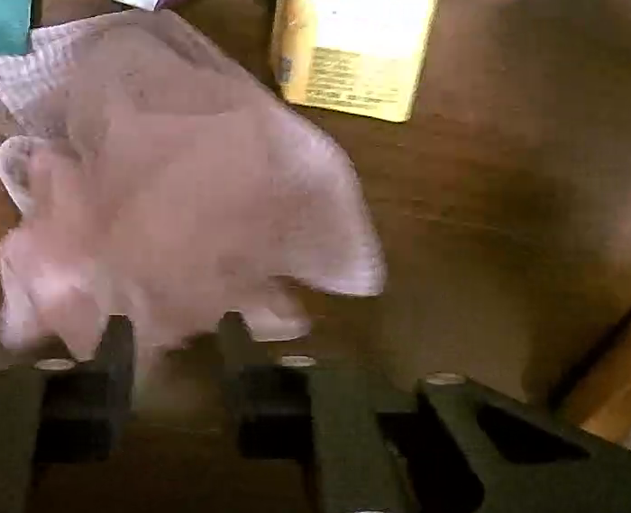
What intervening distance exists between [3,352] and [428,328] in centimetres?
20.8

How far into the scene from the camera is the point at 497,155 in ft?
0.96

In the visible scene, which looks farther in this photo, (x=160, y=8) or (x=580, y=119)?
(x=580, y=119)

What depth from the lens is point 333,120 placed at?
10.37 inches

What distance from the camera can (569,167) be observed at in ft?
1.01

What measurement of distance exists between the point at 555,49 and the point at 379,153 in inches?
3.61

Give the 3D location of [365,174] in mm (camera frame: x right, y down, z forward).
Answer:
(21, -34, 281)

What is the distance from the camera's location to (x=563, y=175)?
12.16 inches

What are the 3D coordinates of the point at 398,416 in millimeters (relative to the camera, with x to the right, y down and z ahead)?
(13, 23, 97)

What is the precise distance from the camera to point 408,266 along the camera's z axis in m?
0.31

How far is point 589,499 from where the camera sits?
69 mm

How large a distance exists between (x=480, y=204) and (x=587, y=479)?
239 mm

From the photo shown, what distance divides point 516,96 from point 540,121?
2.0 centimetres

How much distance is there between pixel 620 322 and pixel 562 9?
20.1 centimetres

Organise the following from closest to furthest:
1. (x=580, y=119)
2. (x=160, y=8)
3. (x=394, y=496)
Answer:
1. (x=394, y=496)
2. (x=160, y=8)
3. (x=580, y=119)

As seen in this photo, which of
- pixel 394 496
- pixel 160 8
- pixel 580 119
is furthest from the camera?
pixel 580 119

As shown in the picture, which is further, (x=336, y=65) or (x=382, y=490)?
(x=336, y=65)

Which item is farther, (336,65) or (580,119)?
(580,119)

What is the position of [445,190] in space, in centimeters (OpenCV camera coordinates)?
(5.8, -2.8, 29.5)

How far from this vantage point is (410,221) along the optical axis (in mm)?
300

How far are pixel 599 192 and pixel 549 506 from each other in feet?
0.93

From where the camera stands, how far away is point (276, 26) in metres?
0.22

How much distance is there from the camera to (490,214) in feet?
1.01
